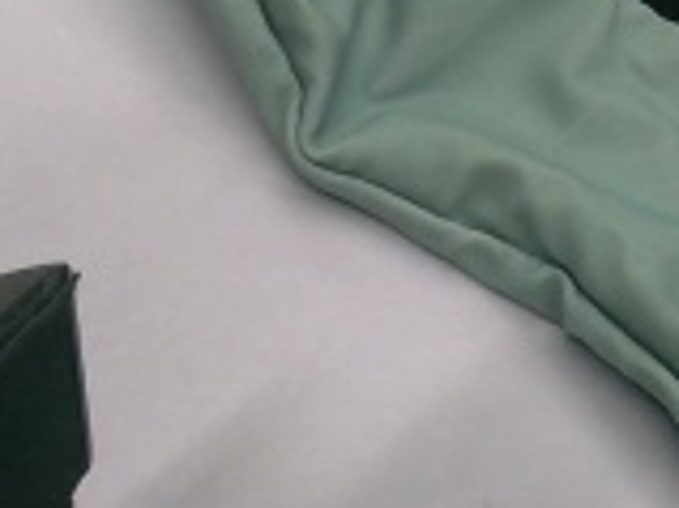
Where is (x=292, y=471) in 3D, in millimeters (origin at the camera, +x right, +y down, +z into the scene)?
(-6, 30, 129)

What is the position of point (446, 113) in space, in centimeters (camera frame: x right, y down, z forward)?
(1.8, -2.4, 15.7)

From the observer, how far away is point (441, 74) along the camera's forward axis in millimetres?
162

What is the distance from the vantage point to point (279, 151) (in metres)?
0.159

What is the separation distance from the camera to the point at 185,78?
6.58 inches

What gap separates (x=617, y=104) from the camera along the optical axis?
158 mm

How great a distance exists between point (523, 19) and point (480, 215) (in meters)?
0.040

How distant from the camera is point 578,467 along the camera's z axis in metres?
0.132

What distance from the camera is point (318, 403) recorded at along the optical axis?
13.5 cm

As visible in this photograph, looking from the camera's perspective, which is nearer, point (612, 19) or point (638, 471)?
point (638, 471)

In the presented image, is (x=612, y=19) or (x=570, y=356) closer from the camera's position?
(x=570, y=356)

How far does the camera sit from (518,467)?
0.431 feet

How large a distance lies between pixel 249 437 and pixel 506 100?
0.073 meters

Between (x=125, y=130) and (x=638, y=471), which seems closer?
(x=638, y=471)

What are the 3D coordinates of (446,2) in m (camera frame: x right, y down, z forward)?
(0.019, -0.045, 0.163)

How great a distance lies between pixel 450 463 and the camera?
0.430 feet

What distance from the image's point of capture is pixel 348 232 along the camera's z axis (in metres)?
0.151

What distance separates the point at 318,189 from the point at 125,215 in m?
0.031

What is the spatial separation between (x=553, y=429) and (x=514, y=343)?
0.015 m

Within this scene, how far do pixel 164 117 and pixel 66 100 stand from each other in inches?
0.67

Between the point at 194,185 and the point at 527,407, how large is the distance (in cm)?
6.4
